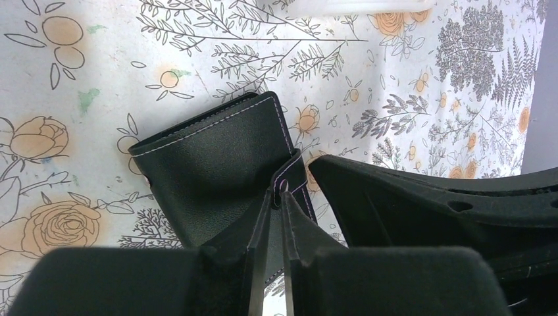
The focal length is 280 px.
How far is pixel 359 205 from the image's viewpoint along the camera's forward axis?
0.517 ft

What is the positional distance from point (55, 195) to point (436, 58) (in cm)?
30.5

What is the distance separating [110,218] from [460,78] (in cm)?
33.7

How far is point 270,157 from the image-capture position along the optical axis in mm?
158

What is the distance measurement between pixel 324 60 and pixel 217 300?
171 millimetres

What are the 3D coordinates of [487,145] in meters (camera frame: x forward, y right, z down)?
(0.368, 0.272, -0.021)

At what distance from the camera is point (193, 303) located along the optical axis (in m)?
0.038

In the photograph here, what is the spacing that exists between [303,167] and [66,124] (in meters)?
0.120

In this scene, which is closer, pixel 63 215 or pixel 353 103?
pixel 63 215

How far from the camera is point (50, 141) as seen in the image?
0.114 m

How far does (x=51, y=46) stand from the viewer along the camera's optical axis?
0.360 feet

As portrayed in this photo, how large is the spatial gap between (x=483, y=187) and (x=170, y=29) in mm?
167

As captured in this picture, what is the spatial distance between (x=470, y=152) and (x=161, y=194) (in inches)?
13.99

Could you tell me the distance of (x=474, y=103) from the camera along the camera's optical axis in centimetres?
32.5

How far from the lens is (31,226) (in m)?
0.115

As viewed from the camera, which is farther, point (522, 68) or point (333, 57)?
point (522, 68)

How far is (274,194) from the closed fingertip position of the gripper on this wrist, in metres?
0.004

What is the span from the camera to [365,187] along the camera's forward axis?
152 mm

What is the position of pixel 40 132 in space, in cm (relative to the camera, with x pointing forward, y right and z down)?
(11.2, -9.6, -1.1)

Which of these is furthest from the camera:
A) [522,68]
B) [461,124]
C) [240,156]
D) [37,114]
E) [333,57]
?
[522,68]

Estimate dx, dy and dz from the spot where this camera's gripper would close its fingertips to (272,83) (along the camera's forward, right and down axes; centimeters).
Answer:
(1.9, -0.3, -6.5)

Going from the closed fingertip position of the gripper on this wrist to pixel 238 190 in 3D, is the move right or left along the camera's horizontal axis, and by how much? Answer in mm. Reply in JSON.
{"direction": "left", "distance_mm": 20}

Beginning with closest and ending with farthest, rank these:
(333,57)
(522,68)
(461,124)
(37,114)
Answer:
(37,114), (333,57), (461,124), (522,68)

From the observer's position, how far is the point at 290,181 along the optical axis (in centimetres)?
16.6

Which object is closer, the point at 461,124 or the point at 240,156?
the point at 240,156

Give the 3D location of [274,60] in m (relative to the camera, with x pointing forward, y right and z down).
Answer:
(0.167, -0.003, -0.060)

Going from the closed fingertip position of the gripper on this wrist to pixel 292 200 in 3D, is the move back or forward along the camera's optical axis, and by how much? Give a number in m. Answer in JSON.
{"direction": "back", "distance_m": 0.020}
